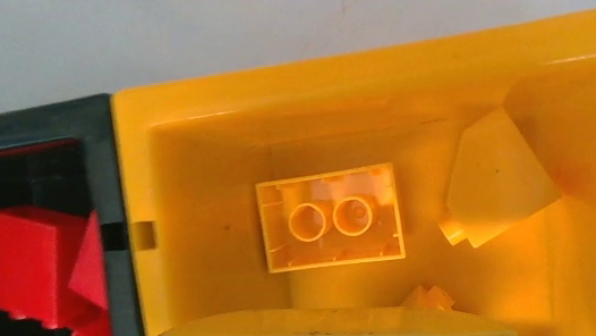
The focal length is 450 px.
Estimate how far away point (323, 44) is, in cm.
17.2
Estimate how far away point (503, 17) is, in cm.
15.6
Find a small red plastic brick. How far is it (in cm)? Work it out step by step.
Position in the image: (33, 243)
Opposite edges: (36, 208), (40, 321)
Span in the image = sqrt((40 - 36)**2 + (321 - 208)**2) = 113 px
Actual span ~ 4.3 cm
Distance from the camera = focal length * actual span / span in the image = 450 * 4.3 / 113 = 17.1 cm
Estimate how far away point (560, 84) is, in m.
0.10
